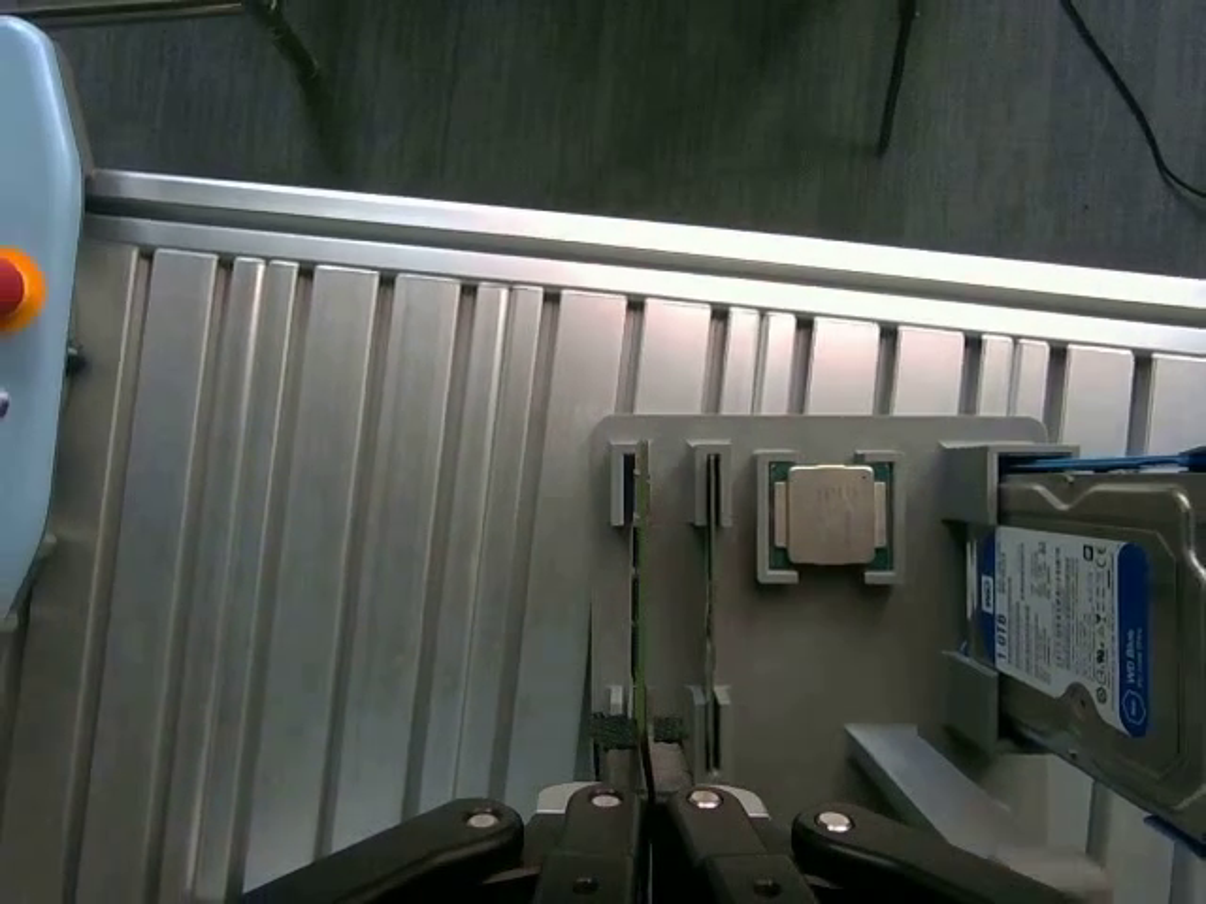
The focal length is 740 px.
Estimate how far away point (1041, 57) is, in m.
1.229
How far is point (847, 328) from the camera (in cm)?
34.9
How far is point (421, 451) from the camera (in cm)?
35.1
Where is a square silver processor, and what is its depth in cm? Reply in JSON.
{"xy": [831, 498], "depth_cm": 32.5}
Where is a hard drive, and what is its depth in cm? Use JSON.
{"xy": [1090, 579], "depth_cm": 24.4}
